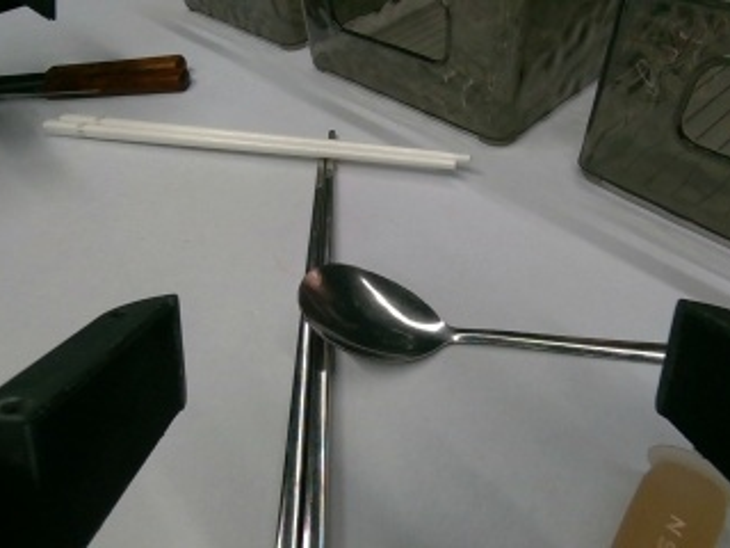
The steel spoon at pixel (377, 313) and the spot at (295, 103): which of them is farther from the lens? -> spot at (295, 103)
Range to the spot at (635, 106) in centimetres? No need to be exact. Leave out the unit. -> 18
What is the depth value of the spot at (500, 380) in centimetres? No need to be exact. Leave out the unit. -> 15
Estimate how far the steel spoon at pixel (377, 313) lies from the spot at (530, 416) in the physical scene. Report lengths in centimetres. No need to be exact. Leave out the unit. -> 6
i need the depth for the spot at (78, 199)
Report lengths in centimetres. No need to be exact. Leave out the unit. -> 25
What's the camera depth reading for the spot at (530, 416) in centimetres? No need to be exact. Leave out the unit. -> 15
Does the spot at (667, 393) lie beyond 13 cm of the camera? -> no
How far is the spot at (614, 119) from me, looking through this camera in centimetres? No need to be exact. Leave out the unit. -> 19
